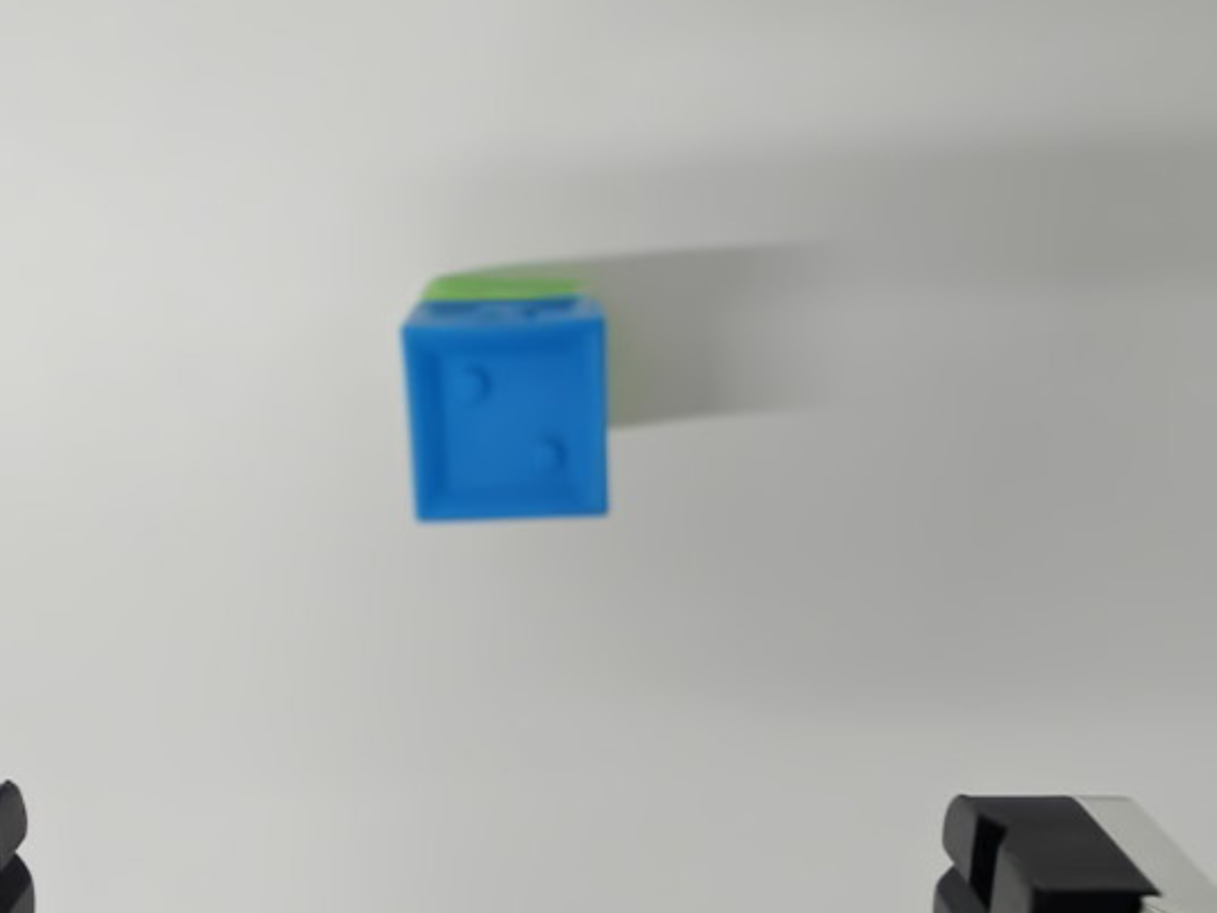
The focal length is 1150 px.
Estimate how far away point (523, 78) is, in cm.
37.7
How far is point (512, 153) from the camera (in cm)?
38.3
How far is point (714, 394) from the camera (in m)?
0.41
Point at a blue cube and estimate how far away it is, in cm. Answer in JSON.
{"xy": [507, 375], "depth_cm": 30.4}
